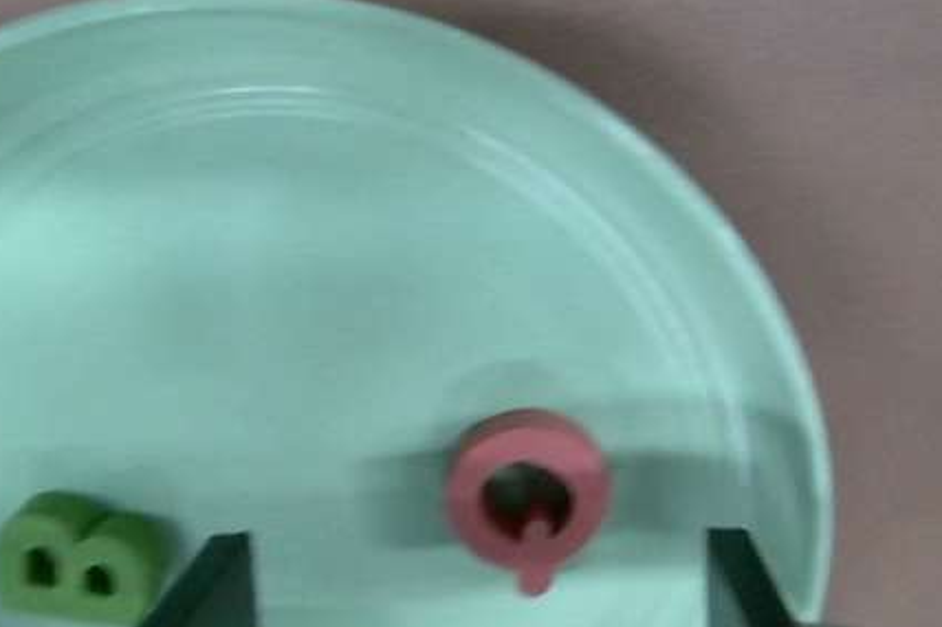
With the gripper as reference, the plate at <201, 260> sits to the left.
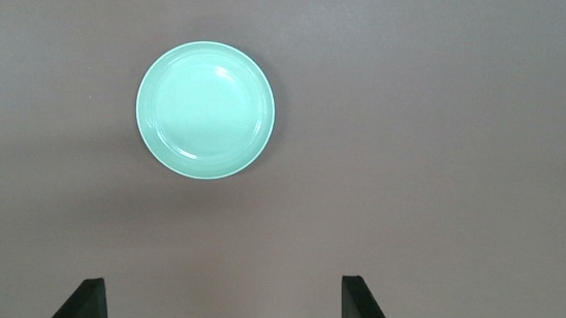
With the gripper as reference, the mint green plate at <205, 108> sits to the left.
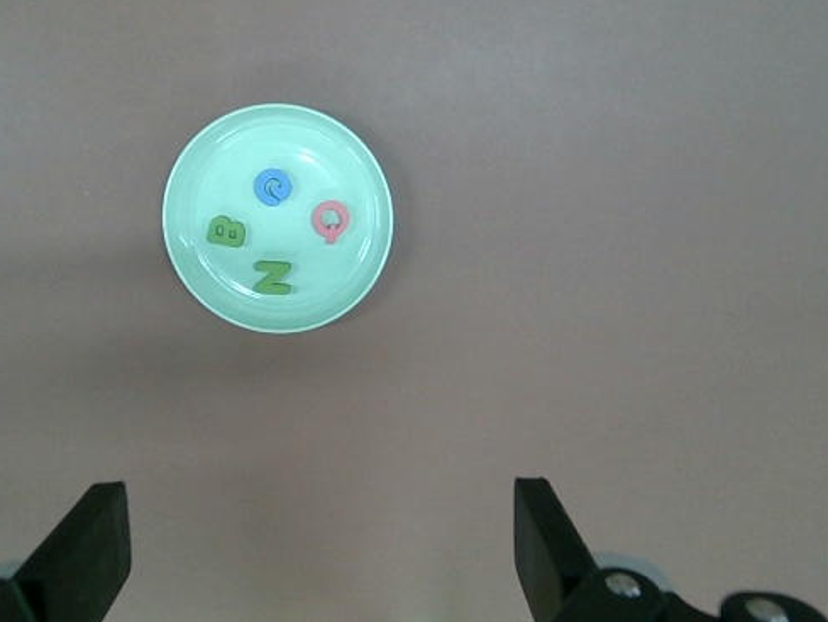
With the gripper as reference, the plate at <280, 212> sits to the left.
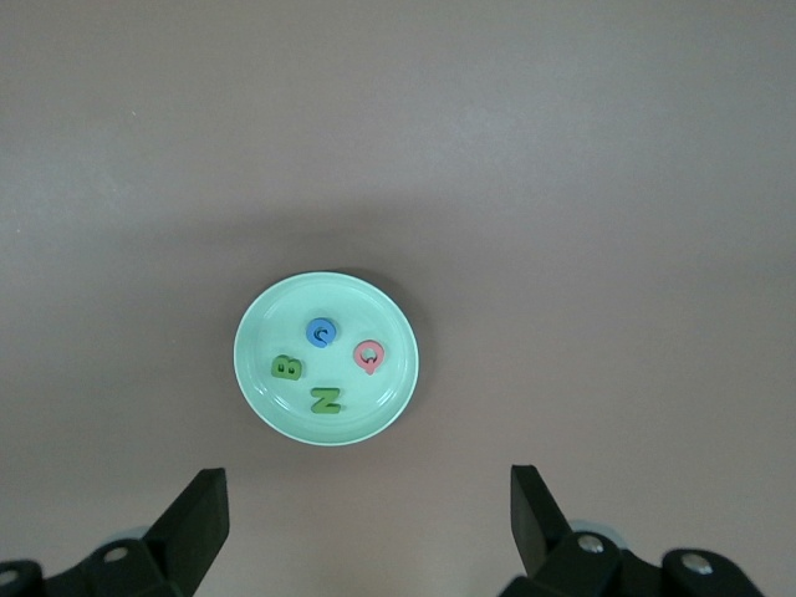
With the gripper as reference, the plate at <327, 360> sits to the left.
